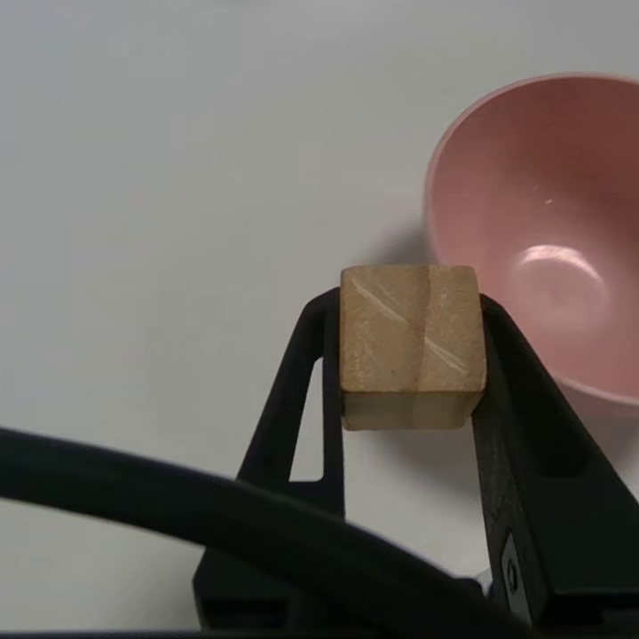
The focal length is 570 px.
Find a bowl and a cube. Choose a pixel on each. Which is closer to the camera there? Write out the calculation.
Bowl: pixel (621, 240), depth ≈ 27.6 cm
Cube: pixel (412, 342), depth ≈ 12.5 cm
Comparison: 12.5 < 27.6
Closer: cube
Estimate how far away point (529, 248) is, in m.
0.284
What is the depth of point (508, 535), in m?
0.093
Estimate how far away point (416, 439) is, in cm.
24.7
